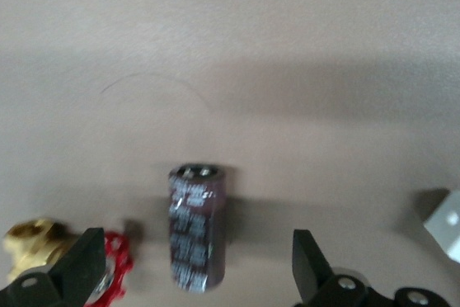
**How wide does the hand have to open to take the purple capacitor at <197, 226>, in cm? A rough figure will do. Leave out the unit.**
3

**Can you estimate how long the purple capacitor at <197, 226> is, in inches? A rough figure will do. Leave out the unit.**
3

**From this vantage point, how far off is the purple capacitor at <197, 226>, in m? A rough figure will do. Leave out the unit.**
0.16

